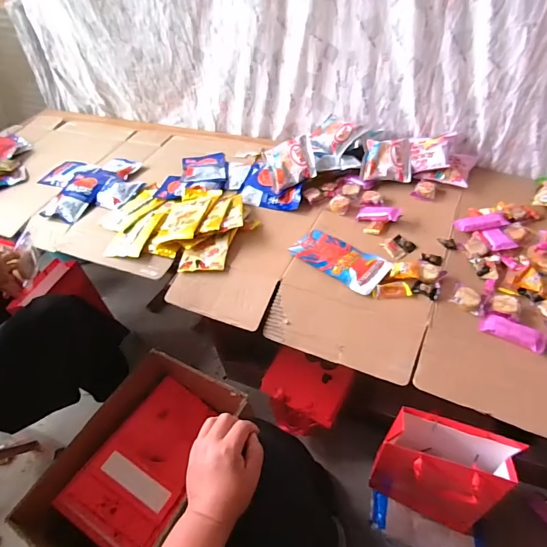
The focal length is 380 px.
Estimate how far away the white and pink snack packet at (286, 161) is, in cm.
92.6
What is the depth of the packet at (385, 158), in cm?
92.5
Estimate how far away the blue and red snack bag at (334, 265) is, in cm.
77.6
